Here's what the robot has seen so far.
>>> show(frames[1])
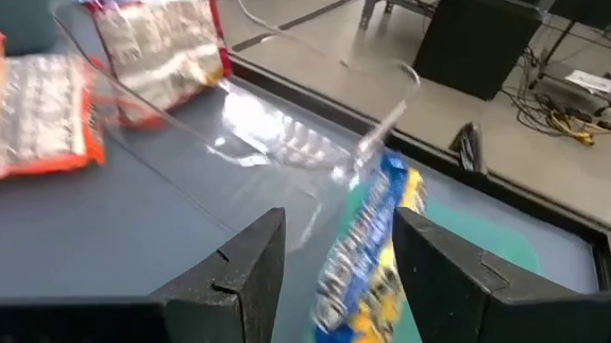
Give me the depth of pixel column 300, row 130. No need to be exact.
0.37 m
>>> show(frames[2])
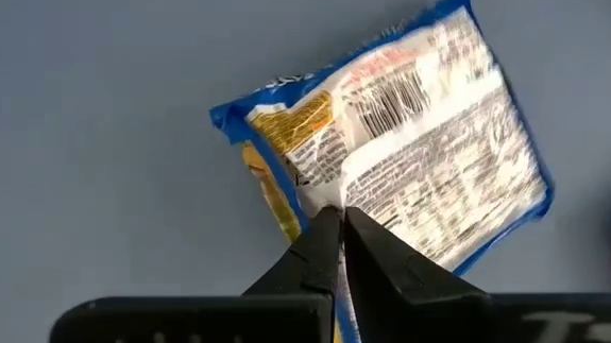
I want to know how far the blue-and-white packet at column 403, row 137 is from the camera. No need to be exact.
0.12 m
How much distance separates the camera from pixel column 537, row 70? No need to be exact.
0.17 m
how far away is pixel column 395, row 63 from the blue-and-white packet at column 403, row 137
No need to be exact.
0.03 m
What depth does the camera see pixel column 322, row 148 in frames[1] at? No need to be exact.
0.35 m
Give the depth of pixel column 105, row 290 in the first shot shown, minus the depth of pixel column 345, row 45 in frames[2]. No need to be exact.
0.06 m
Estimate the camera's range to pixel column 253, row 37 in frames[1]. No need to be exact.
2.36 m
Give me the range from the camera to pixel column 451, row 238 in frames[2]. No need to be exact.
0.13 m
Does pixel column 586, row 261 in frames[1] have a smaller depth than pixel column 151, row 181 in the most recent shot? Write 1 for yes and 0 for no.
0
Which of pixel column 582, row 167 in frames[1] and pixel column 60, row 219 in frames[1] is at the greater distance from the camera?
pixel column 582, row 167 in frames[1]
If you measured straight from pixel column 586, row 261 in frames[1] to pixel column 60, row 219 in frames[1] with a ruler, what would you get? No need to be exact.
0.44 m
